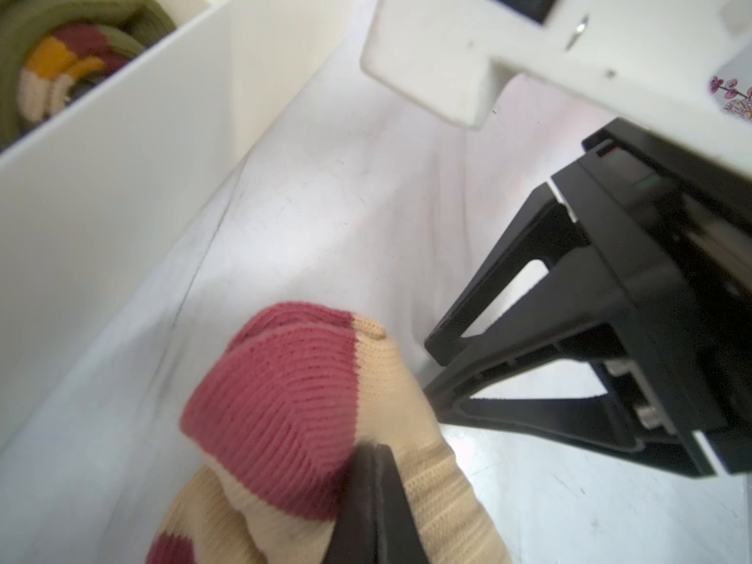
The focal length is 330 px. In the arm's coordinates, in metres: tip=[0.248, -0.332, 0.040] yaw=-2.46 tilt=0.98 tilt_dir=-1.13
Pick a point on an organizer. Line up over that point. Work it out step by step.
Organizer: at (66, 225)
Spot straight below the gripper: (342, 467)
Error right in the picture: about -0.083 m
Error up in the picture: about 0.050 m
Picture right, in the arm's axes = (cos(yaw), sin(yaw)) = (cos(-2.46), sin(-2.46)) = (-0.777, -0.630)
Picture up, in the arm's axes = (-sin(yaw), cos(yaw)) = (0.630, -0.777)
Move = error right * picture right + error up * picture up = -0.083 * (-0.777, -0.630) + 0.050 * (0.630, -0.777) = (0.096, 0.013) m
Goal = tip + move = (0.248, -0.332) + (0.096, 0.013) = (0.344, -0.319) m
Distance to move = sqrt(0.096^2 + 0.013^2) = 0.097 m
Lined up already (within 0.02 m)? 0.097 >= 0.02, so no
